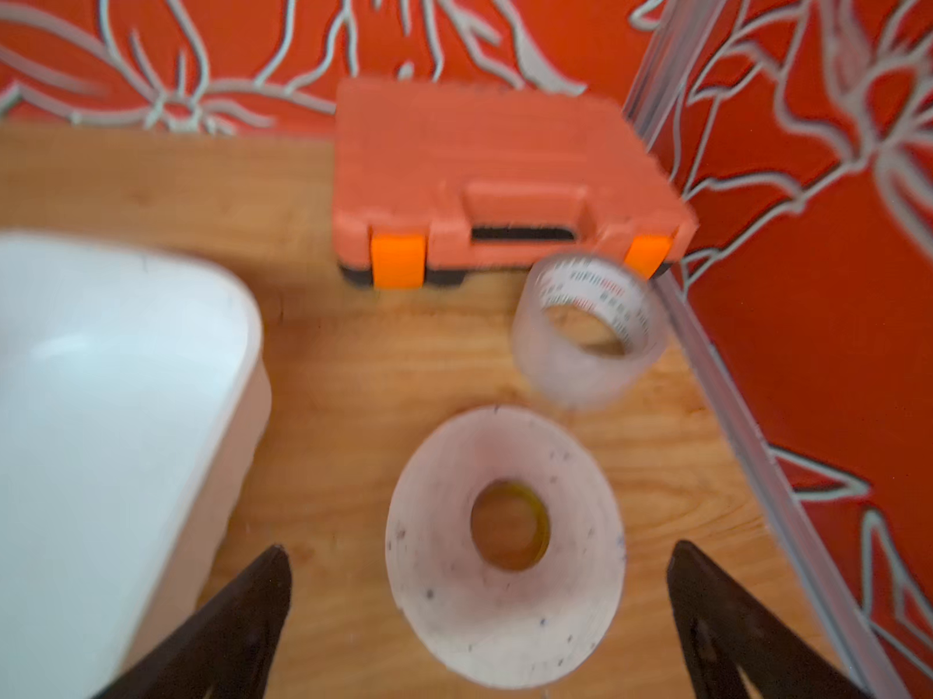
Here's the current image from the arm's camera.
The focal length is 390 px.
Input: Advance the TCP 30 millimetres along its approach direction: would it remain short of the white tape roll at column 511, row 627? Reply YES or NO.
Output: YES
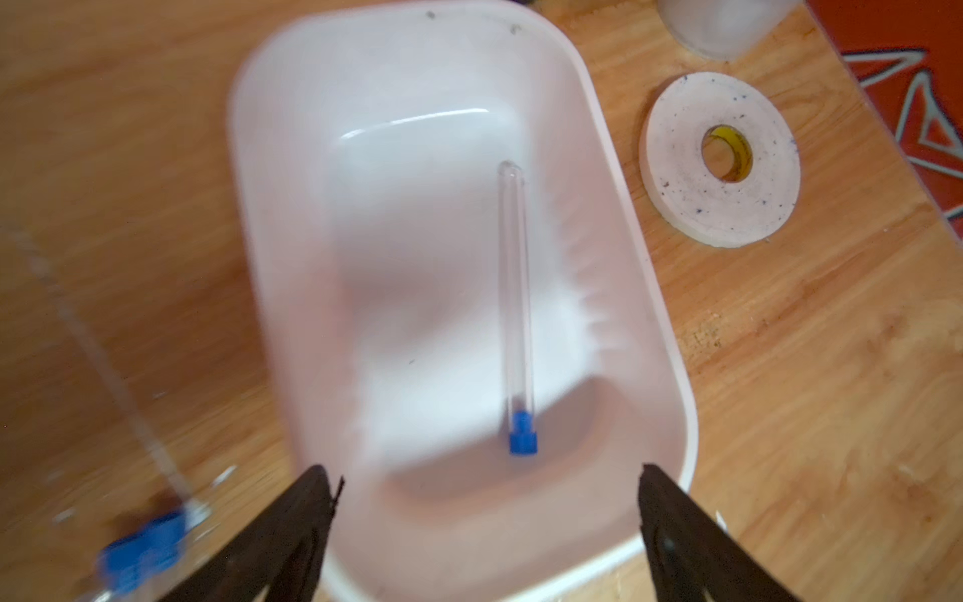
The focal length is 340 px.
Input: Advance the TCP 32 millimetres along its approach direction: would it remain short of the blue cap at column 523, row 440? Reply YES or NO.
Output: YES
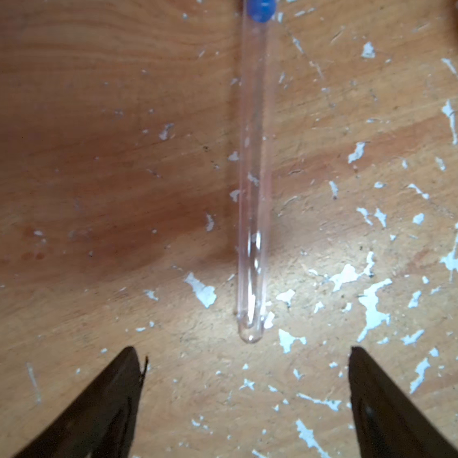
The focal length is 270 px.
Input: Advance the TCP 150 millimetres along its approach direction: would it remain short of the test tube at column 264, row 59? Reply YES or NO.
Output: NO
